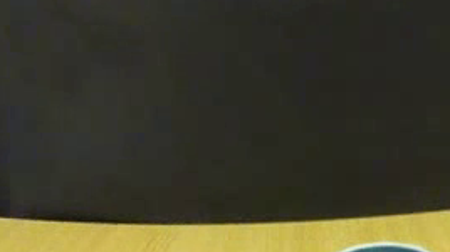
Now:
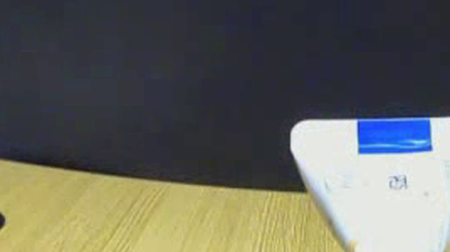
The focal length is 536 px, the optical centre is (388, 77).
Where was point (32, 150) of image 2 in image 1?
[55, 207]
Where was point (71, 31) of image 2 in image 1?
[79, 97]
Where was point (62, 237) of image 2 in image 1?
out of view
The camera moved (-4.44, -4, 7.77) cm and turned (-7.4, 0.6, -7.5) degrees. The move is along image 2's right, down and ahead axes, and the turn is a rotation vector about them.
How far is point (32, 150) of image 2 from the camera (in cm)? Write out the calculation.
In image 1: (55, 207)
Lens distortion: too large to triangulate
Estimated depth ≈ 53.6 cm
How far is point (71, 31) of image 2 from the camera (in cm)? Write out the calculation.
In image 1: (79, 97)
Lens distortion: too large to triangulate
Estimated depth ≈ 48.8 cm
